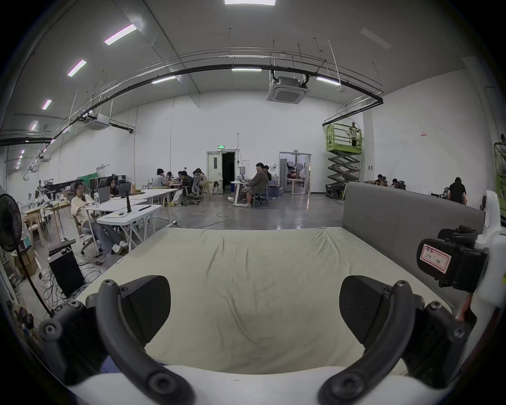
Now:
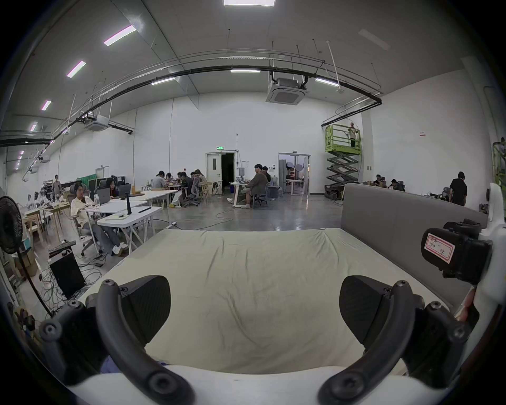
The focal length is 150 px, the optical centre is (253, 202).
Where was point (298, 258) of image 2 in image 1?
[299, 257]
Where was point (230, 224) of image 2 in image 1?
[231, 223]
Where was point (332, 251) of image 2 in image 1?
[333, 250]
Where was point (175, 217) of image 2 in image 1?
[175, 215]
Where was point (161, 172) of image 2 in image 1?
[160, 171]
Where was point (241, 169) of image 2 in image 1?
[241, 168]
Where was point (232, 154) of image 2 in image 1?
[232, 153]
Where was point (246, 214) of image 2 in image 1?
[247, 213]
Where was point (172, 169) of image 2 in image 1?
[173, 167]
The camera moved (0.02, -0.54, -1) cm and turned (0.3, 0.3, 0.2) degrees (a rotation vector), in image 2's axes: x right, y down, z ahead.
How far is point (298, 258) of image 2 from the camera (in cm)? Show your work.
Same point in image 1: (299, 257)
Lens distortion: small
Without the rotation = (299, 257) rotated by (-0.3, -0.3, -0.2) degrees = (298, 258)
Parallax in x = 298 - 298 = 0 px, too small to triangulate
Depth ≈ 97.1 cm
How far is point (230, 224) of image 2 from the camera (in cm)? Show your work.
Same point in image 1: (231, 223)
Lens distortion: small
Without the rotation = (231, 223) rotated by (-0.3, -0.3, -0.2) degrees = (230, 224)
Parallax in x = 230 - 230 = 0 px, too small to triangulate
Depth ≈ 311.7 cm
